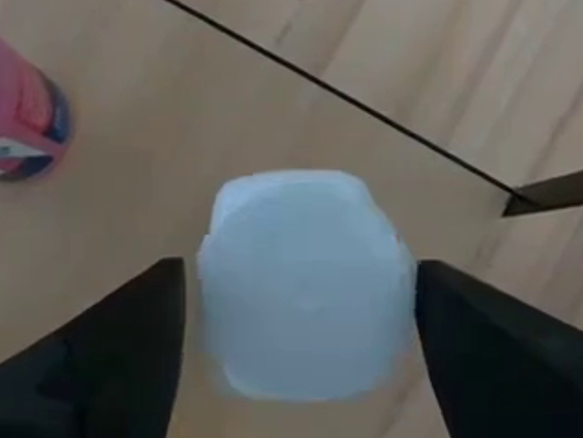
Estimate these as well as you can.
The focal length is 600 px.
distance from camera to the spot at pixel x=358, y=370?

Estimated at 10.3 cm.

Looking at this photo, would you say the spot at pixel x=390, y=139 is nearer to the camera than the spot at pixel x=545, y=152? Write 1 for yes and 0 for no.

1

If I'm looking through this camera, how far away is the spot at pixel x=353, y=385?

10.3 cm.

